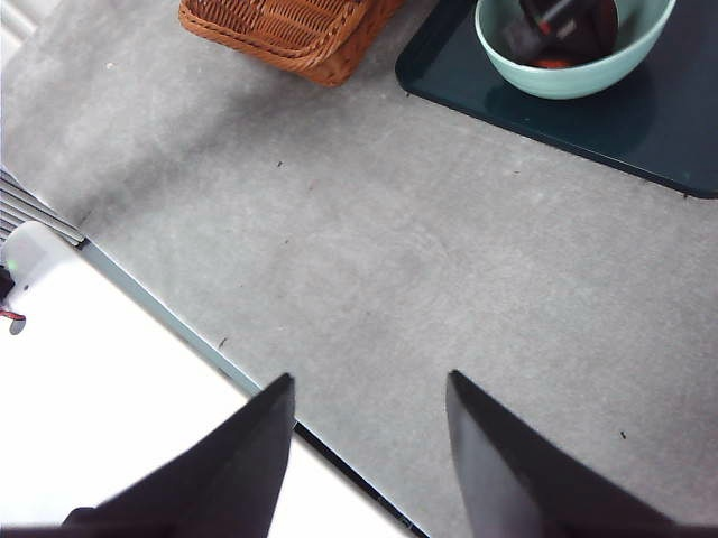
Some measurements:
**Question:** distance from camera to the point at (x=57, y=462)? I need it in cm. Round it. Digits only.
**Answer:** 39

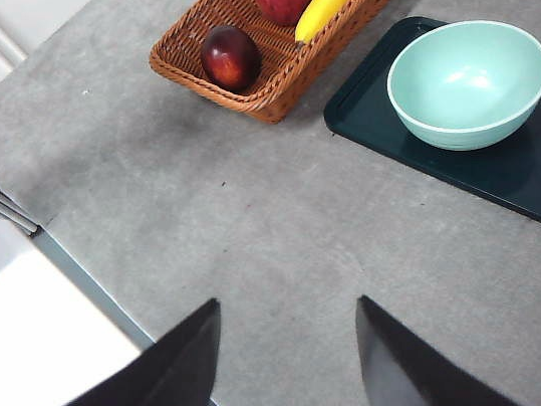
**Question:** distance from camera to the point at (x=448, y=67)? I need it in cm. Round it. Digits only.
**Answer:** 40

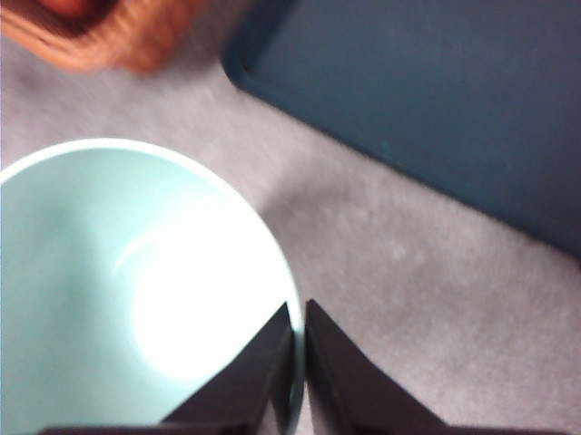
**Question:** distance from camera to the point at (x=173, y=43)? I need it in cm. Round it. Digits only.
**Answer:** 28

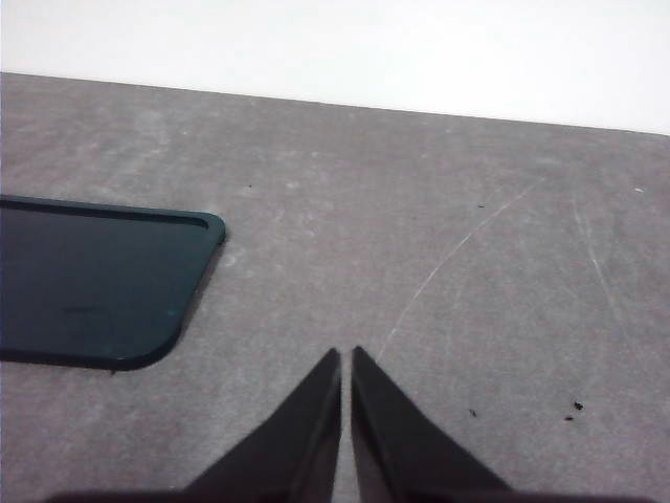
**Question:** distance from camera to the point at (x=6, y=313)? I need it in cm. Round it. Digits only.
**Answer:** 28

